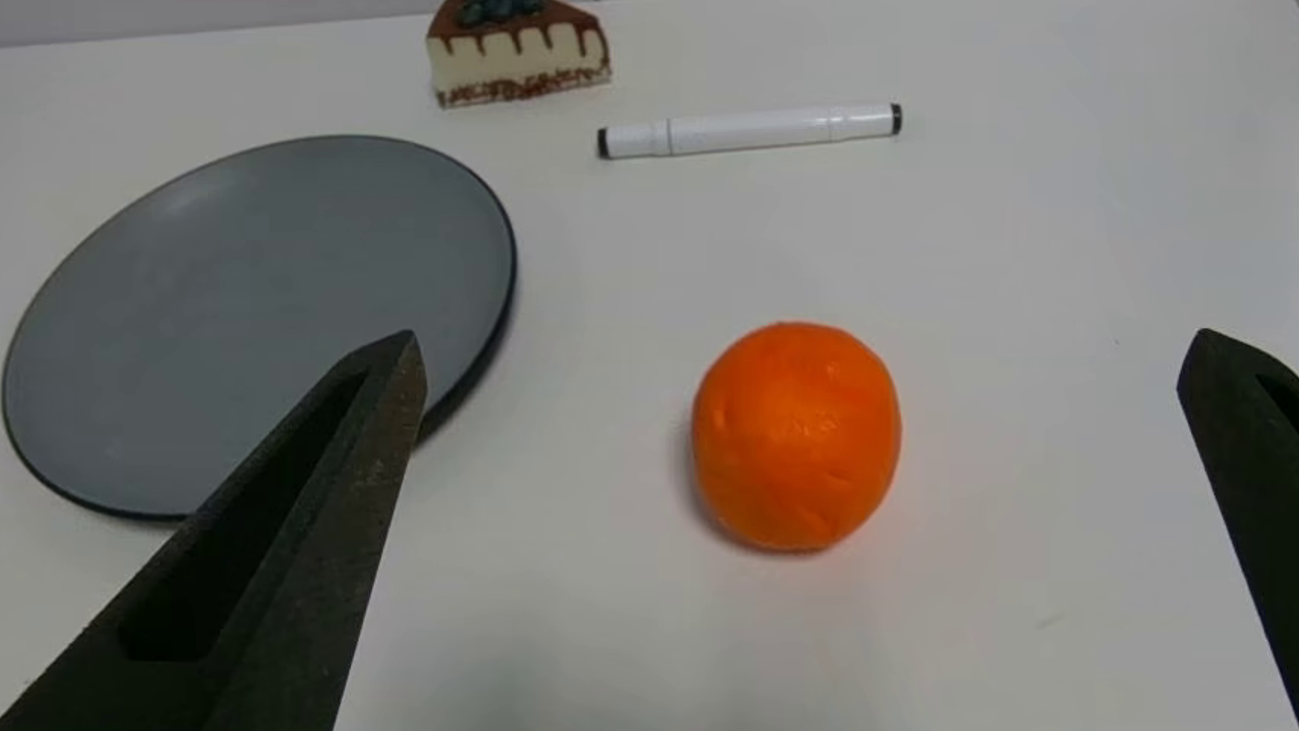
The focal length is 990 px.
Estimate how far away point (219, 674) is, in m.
0.077
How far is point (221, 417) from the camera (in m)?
0.416
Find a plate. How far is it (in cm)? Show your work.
Location: (259, 313)
Opposite edges: (2, 412), (509, 223)
Apparent size = √((509 - 2)² + (412 - 223)²) = 541 px
Physical size ≈ 22.5 cm
Distance from the camera = focal length · physical size / apparent size = 990 · 22.5 / 541 = 41.2 cm
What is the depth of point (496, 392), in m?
0.424
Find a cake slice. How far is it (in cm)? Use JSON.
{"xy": [517, 40], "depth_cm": 51.9}
